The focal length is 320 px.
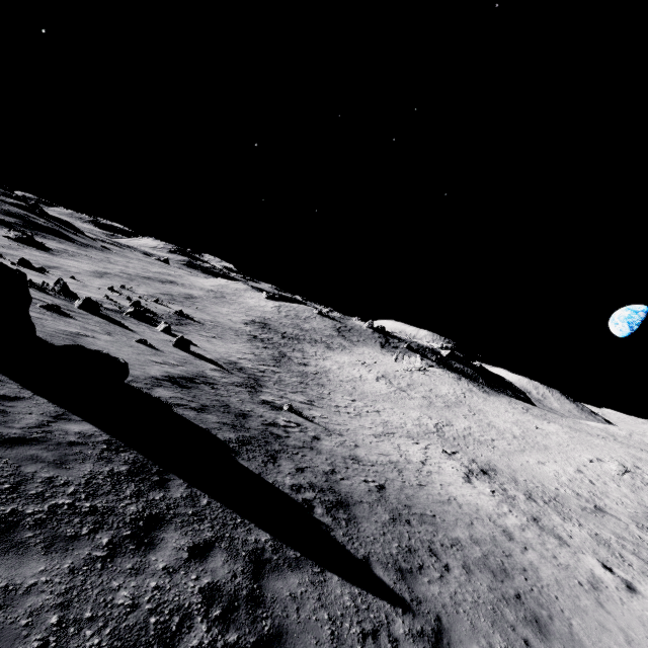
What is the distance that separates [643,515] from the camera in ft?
70.1

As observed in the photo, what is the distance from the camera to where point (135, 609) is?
172 inches

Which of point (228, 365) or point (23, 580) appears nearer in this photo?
point (23, 580)

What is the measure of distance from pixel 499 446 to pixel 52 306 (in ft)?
127

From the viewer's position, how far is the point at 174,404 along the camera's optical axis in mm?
12219

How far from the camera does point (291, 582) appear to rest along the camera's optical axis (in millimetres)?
6164

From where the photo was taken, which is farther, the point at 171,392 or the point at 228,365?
the point at 228,365

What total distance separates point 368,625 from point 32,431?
7.72 metres

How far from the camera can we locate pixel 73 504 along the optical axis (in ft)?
18.0

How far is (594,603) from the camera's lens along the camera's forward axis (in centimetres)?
1052

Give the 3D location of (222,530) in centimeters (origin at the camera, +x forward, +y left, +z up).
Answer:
(663, 208, -422)

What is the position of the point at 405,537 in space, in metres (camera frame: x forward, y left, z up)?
(10.10, -2.54, -6.64)

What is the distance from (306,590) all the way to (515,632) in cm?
572

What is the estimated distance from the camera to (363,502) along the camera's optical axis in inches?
442

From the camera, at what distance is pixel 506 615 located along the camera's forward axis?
8297mm

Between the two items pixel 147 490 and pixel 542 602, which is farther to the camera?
pixel 542 602

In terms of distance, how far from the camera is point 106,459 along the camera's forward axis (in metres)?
7.05

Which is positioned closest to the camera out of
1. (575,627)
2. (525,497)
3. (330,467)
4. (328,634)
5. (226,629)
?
(226,629)

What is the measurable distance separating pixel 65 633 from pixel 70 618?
0.18 m

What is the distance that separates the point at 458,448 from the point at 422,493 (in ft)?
53.5

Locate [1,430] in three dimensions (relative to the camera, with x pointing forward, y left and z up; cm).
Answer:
(636, 633, -210)

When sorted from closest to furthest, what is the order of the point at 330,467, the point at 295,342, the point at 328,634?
the point at 328,634 < the point at 330,467 < the point at 295,342

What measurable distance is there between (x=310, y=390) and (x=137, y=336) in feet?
56.6
